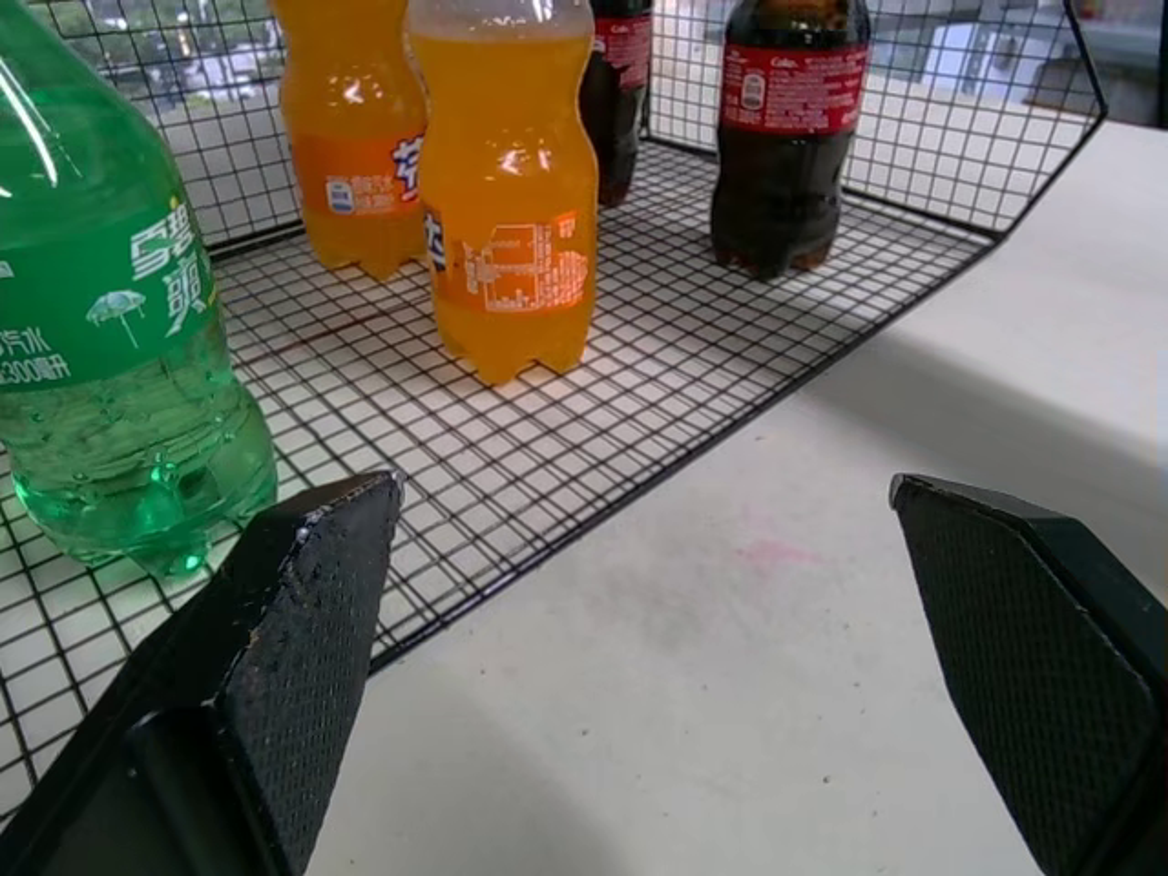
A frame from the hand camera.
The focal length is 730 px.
Along whichever side is longest, how long is the red label near x=776, y=90, in meters? No need to be exact.
Answer: approx. 0.06 m
